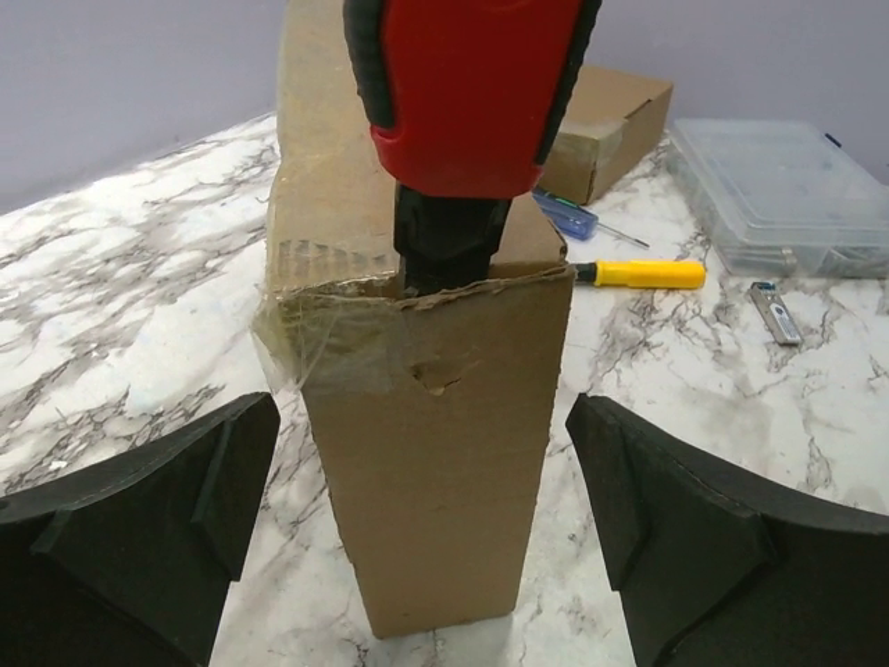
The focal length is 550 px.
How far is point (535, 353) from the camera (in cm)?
12.3
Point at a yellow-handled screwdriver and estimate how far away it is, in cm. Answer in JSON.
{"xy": [646, 274], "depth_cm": 39.5}
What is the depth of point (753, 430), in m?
0.309
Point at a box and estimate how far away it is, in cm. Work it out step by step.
Position in the image: (431, 389)
Opposite edges: (263, 309), (563, 339)
Span in the image = √((563 − 263)² + (339 − 309)²) = 301 px
Real span ≈ 6.4 cm
Distance = focal length × real span / span in the image = 550 × 6.4 / 301 = 11.7 cm
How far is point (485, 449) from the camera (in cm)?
14.2
